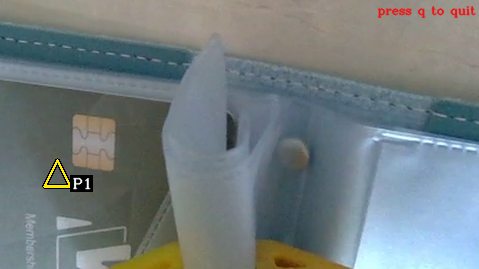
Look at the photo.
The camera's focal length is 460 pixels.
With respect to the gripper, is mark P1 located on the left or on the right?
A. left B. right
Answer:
A
